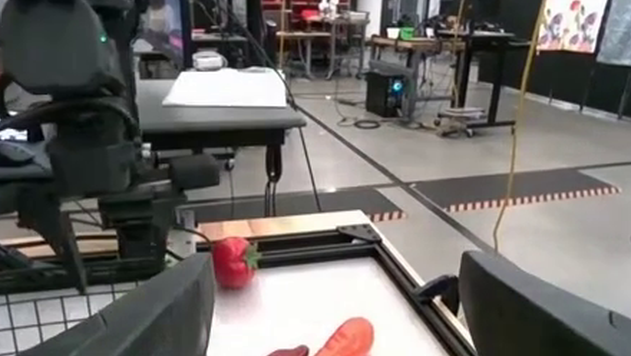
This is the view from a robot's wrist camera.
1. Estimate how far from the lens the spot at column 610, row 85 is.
Its depth is about 5222 millimeters.
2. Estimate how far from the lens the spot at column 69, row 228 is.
Its depth is about 366 millimeters.
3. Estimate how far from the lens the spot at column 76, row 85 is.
Its depth is about 299 millimeters.
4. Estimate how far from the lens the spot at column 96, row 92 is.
Its depth is about 351 millimeters.
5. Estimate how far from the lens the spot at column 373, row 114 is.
Its depth is about 5298 millimeters.
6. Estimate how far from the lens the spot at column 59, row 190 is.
Its depth is about 354 millimeters.
